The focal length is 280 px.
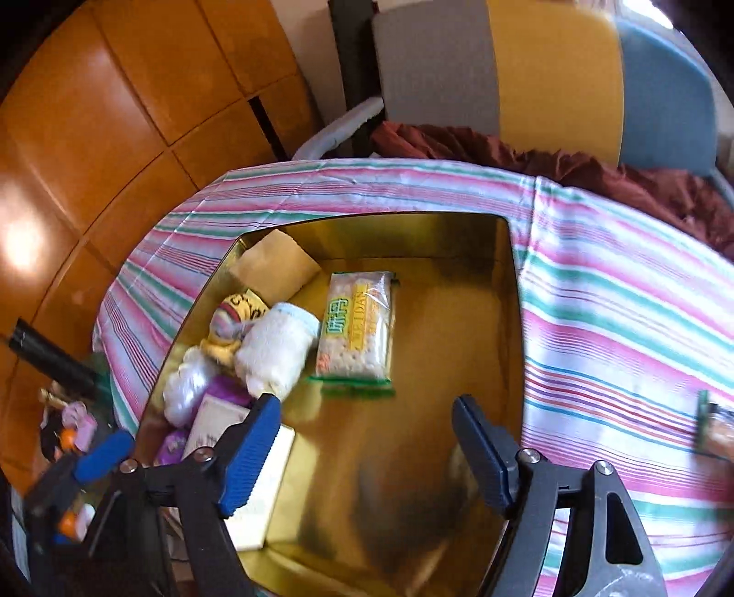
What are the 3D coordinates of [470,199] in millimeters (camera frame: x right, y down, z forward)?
(122, -141, 286)

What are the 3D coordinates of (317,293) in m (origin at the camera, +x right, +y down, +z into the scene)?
(-0.046, -0.027, 0.270)

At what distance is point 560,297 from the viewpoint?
0.655 ft

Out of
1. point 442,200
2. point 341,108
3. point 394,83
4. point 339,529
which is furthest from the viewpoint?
point 341,108

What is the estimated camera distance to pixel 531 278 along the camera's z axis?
21.3 cm

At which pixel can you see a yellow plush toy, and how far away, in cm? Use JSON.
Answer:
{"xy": [234, 322], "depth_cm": 21.8}

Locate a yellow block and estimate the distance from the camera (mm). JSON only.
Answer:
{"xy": [275, 267], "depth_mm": 248}

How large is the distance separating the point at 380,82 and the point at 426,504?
103.6 centimetres

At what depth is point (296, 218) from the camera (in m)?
0.363

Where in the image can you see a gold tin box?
(509, 294)

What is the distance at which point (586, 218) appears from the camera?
0.230m

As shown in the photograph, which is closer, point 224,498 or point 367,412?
point 224,498

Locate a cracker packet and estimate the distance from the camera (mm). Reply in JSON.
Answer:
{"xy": [358, 326], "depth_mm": 209}

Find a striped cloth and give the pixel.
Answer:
[620, 322]

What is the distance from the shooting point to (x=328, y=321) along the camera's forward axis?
0.715 ft

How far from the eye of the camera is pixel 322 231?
25.7 cm

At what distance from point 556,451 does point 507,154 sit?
40.7 cm

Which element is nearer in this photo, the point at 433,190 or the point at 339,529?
the point at 339,529

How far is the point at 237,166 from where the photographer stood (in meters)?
0.872

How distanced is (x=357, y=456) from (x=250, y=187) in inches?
21.10

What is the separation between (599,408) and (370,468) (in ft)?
0.553

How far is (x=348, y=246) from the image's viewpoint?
26.6 cm

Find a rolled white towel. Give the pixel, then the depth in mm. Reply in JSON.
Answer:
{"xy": [275, 354], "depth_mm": 192}
